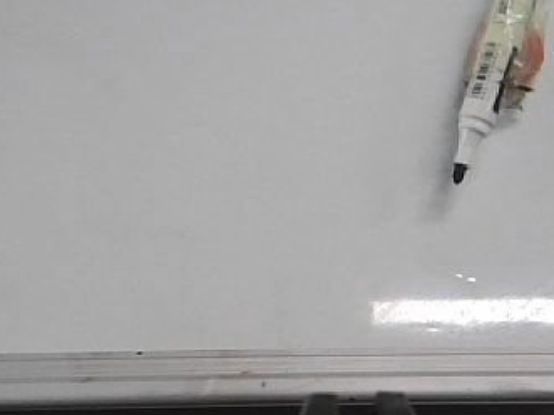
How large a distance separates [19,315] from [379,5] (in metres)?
0.189

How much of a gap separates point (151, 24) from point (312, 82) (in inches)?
2.75

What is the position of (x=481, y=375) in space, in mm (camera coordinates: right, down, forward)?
(79, 65, 314)

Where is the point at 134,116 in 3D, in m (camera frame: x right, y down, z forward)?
(-0.056, -0.036, 0.339)

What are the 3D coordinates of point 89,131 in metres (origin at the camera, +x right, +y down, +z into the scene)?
(-0.074, -0.030, 0.338)

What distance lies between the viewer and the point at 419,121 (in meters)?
0.335

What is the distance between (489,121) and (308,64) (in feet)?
0.257

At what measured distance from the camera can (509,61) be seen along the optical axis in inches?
12.58

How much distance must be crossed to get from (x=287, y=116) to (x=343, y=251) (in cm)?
6.0

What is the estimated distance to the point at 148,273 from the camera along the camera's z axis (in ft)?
1.069

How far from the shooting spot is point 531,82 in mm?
329

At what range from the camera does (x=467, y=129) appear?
1.040 feet

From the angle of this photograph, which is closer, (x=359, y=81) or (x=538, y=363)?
(x=538, y=363)

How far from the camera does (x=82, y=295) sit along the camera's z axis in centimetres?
32.5

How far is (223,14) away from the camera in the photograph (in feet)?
1.138

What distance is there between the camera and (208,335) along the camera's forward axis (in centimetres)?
32.1

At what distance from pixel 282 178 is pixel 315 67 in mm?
49

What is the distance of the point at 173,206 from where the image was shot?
0.331 meters

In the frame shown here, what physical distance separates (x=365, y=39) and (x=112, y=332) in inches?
6.11
